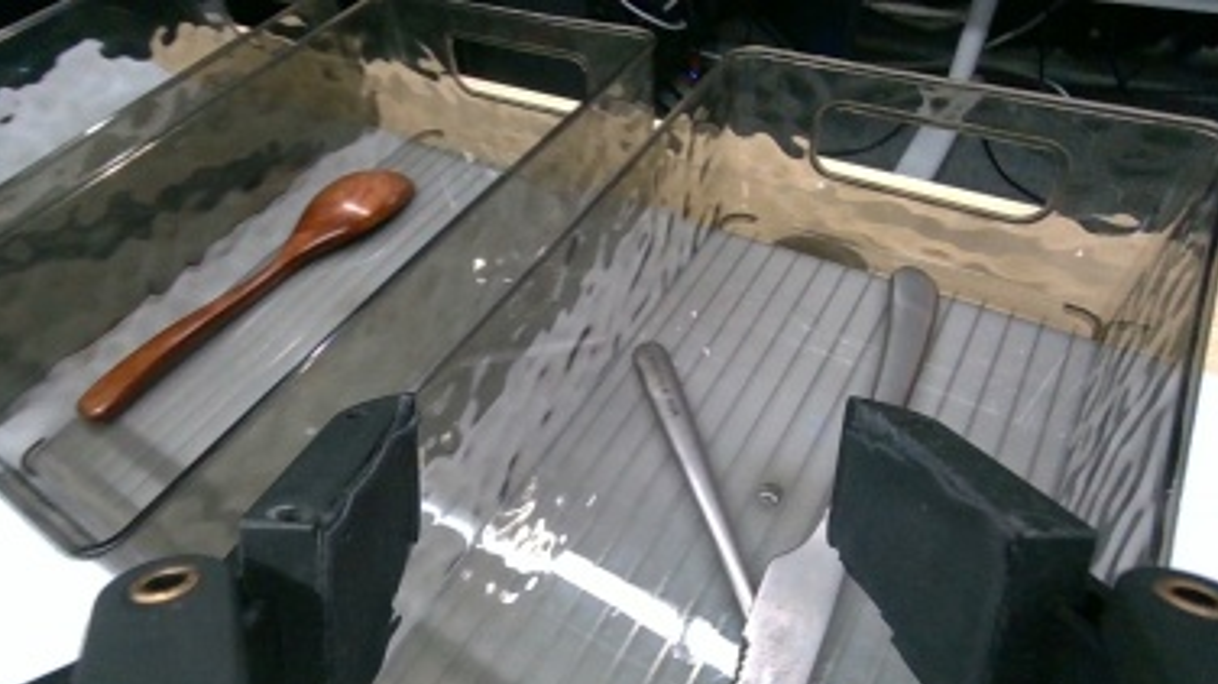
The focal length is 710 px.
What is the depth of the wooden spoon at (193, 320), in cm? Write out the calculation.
True span ≈ 17.6 cm
Edge pixels: (80, 403), (400, 172)
Span in the image = sqrt((400 - 80)^2 + (403 - 172)^2) = 395 px
Depth = focal length * true span / span in the image = 710 * 17.6 / 395 = 31.6 cm
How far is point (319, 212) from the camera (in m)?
0.337
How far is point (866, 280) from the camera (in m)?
0.279
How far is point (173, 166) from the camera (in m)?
0.308
